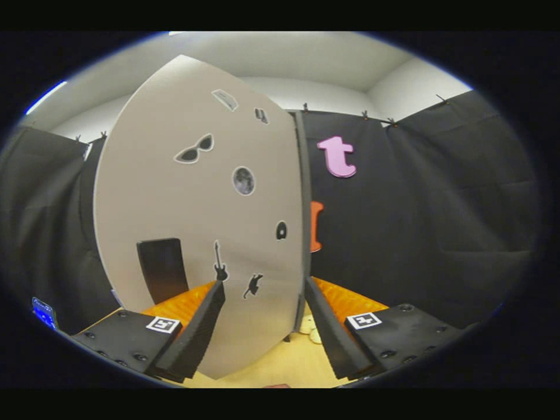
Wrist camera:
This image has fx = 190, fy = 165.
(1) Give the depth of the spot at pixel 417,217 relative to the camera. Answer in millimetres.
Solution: 907 millimetres
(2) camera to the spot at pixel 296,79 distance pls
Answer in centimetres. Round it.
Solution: 160 centimetres
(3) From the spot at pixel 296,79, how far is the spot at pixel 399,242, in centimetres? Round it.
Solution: 199 centimetres
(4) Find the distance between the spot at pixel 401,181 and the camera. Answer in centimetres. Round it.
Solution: 100 centimetres
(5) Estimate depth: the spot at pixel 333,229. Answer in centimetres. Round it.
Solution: 94 centimetres
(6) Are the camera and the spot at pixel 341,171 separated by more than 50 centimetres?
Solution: Yes
